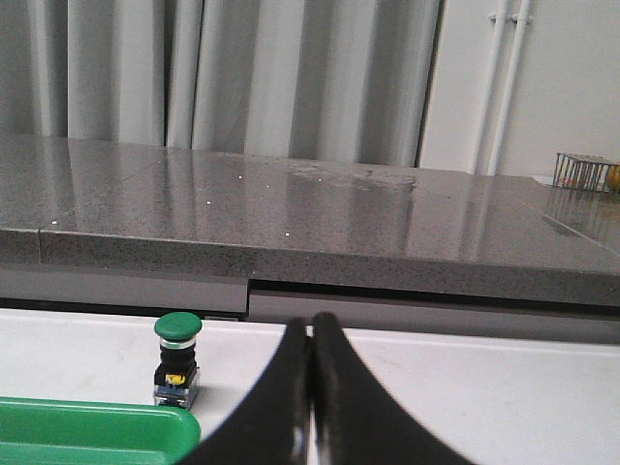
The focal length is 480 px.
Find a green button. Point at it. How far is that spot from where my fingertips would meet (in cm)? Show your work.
Where the fingertips would meet: pixel (319, 352), depth ≈ 11.7 cm
Green button: pixel (179, 325), depth ≈ 39.8 cm
Forward = object depth - fingertip depth = 39.8 - 11.7 = 28.1 cm
Right of the fingertips ≈ -10.9 cm
Down from the fingertips ≈ 5.4 cm
Total distance = √(forward² + right² + down²) = √(28.1² + (-10.9)² + 5.4²) = 30.6 cm
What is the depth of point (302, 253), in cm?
53.2
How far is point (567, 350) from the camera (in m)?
0.571
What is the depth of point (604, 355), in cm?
56.9
